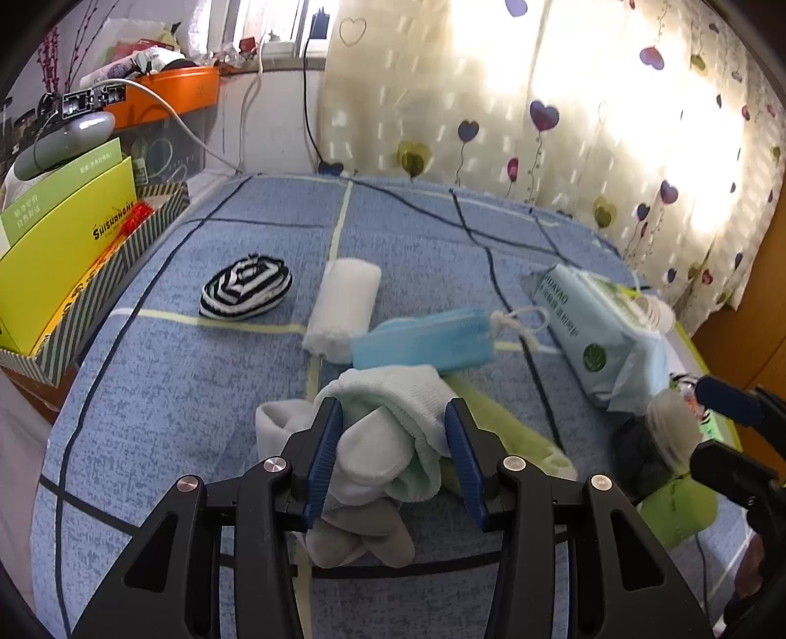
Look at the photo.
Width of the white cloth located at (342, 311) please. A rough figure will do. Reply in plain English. Just about 0.04 m.
